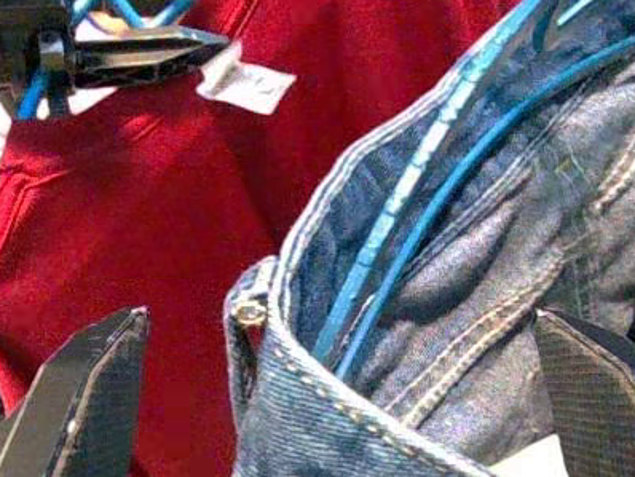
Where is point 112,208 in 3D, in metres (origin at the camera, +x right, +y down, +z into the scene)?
(-0.103, -0.015, 0.321)

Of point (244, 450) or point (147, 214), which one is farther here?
point (147, 214)

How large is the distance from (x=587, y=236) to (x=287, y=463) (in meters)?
0.109

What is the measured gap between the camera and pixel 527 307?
173mm

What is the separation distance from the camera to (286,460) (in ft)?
0.381

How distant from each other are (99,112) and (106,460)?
0.251 m

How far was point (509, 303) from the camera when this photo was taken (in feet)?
0.566

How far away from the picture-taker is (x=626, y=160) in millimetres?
181

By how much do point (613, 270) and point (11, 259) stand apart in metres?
0.256

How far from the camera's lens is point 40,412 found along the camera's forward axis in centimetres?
7.8

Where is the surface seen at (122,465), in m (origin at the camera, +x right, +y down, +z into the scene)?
(-0.027, 0.032, 0.089)

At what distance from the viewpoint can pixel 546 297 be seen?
6.94 inches

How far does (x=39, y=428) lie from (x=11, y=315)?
263 millimetres

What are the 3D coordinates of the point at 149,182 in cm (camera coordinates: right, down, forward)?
(-8.6, -2.8, 32.8)

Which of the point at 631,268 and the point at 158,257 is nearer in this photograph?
the point at 631,268

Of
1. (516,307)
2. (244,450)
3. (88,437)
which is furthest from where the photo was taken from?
(516,307)

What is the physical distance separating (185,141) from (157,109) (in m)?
0.022

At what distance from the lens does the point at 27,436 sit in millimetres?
75

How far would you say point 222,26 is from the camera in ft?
1.104

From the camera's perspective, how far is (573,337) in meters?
0.103

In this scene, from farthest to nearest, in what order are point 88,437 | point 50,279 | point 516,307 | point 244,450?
point 50,279, point 516,307, point 244,450, point 88,437

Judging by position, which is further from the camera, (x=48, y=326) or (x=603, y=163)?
(x=48, y=326)

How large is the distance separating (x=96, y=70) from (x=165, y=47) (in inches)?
1.40
